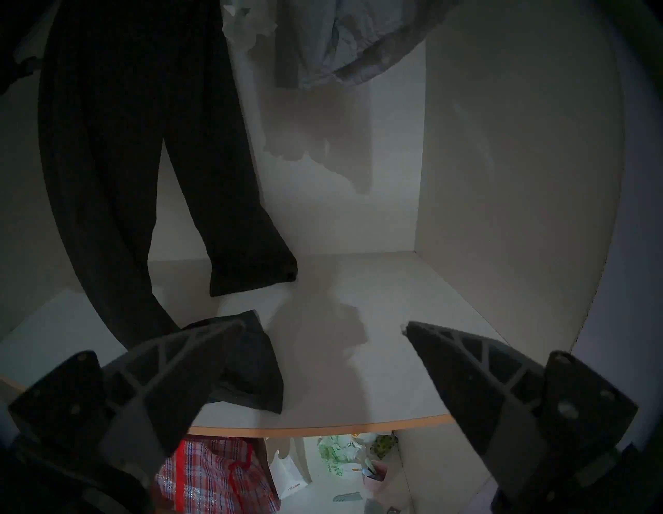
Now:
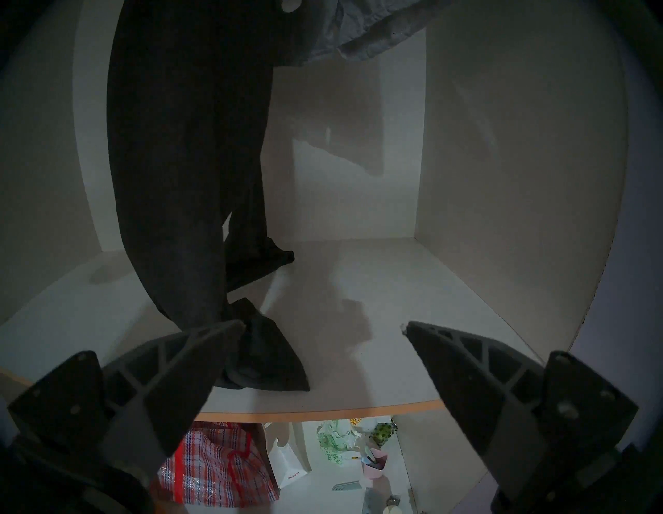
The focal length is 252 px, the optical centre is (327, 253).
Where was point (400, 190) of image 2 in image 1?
[398, 205]
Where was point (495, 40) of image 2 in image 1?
[489, 60]
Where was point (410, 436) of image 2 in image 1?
[411, 448]
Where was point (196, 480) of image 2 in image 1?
[197, 490]
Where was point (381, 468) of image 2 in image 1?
[382, 479]
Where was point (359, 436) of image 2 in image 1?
[359, 448]
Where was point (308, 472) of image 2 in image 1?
[308, 483]
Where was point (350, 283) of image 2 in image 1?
[350, 296]
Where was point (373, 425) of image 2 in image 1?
[373, 437]
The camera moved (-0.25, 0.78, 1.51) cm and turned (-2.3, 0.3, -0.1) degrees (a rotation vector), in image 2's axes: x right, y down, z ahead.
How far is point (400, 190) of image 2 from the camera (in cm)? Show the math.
Match in image 1: (398, 205)
Lens distortion: small
Corrected for the turn = (398, 205) rotated by (2.3, -0.3, 0.1) degrees = (397, 195)
Shift in y = 195 − 190 = 5 px, too small to triangulate
Depth ≈ 66.9 cm
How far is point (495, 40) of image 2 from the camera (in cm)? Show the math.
Match in image 1: (489, 60)
Lens distortion: too large to triangulate
Depth ≈ 30.6 cm
